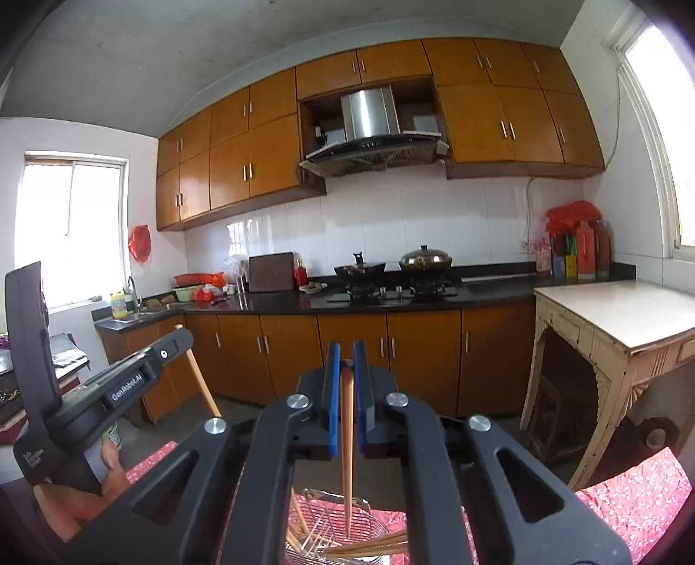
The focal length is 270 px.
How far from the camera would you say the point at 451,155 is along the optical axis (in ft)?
4.11

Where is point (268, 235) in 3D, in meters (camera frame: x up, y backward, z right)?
(0.380, -2.020, -0.611)

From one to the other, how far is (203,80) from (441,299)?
2411 millimetres

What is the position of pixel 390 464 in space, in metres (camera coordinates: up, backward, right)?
(-0.862, -1.052, 0.212)

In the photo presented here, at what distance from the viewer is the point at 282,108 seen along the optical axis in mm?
1454

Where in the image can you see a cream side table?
[617,313]

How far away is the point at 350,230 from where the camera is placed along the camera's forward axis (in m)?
1.82

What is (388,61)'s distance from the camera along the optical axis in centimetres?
121.4

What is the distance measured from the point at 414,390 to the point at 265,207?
1.68 meters

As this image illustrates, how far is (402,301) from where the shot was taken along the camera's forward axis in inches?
51.31

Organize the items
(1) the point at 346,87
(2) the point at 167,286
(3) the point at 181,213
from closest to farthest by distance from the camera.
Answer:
(1) the point at 346,87, (3) the point at 181,213, (2) the point at 167,286

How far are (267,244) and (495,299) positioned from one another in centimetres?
165.1

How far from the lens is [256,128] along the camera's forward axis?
1530 mm

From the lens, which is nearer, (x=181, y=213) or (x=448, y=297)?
(x=448, y=297)

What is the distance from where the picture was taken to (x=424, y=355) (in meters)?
1.25

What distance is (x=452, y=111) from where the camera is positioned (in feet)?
3.86

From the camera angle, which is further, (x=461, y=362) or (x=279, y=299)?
(x=279, y=299)

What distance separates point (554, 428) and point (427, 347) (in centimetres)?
74.2
